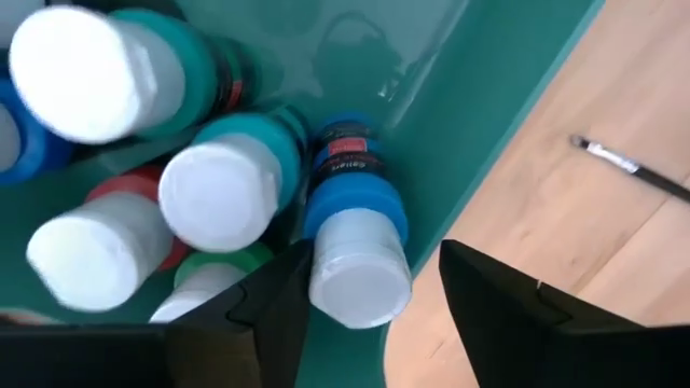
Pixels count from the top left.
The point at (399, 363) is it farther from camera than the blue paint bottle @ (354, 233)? yes
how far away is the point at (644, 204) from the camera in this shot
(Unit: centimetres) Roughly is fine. ~19 cm
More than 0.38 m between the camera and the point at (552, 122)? no
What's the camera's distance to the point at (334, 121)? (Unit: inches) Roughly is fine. ~6 in
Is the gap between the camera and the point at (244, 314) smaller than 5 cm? no
